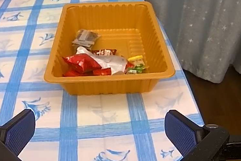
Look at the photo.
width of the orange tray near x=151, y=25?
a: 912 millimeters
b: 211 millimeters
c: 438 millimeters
b
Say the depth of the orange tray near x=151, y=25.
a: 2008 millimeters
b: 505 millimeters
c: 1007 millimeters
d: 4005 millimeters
b
